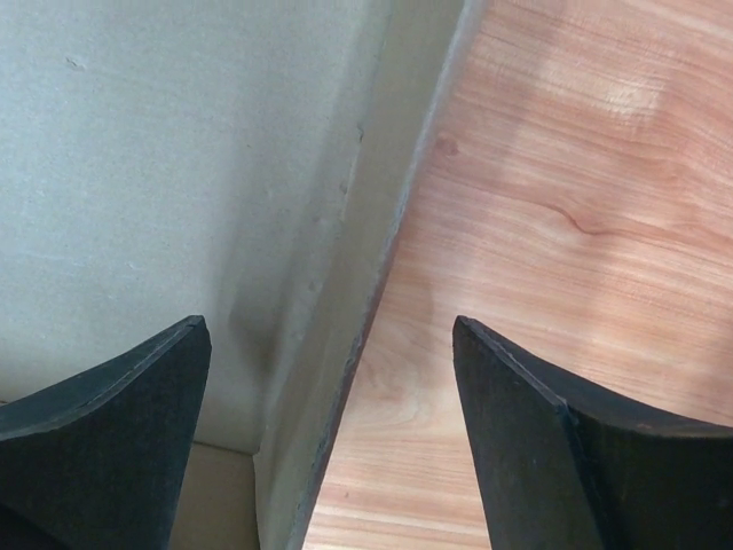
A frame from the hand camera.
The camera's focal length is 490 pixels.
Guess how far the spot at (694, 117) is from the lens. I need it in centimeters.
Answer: 17.6 centimeters
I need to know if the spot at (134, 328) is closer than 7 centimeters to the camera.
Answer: No
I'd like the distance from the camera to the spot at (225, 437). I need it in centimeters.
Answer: 17.5 centimeters
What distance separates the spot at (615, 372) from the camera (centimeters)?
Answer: 19.7 centimeters
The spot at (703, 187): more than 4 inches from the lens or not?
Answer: Yes
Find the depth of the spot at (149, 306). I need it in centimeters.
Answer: 15.9 centimeters
